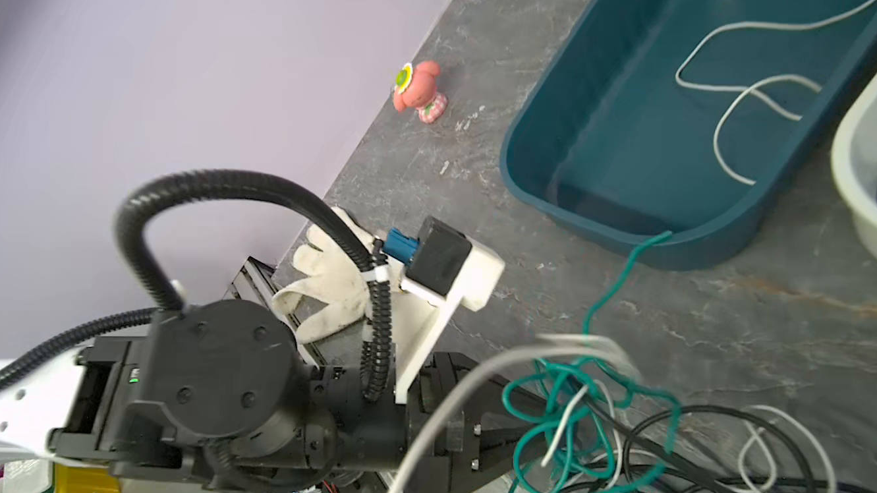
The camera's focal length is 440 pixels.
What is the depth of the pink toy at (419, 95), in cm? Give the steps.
Physical span ≈ 5.8 cm
Opposite edges: (416, 65), (422, 121)
Span in the image = √((422 − 416)² + (121 − 65)²) = 56 px
Distance = focal length × physical span ÷ span in the image = 440 × 5.8 ÷ 56 = 45.6 cm
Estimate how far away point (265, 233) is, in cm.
65.5
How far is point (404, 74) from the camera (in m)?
0.476
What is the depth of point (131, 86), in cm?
48.9
